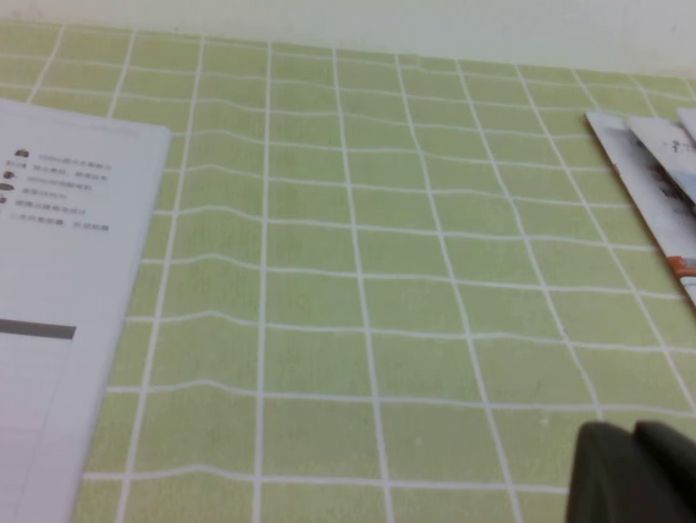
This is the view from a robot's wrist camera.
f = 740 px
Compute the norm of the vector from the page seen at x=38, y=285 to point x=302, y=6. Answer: 31.4 cm.
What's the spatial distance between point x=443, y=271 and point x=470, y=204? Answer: 6.8 cm.
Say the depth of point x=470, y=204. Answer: 44.6 cm.
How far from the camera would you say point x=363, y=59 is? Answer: 56.6 cm.
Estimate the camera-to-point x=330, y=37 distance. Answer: 57.4 cm.
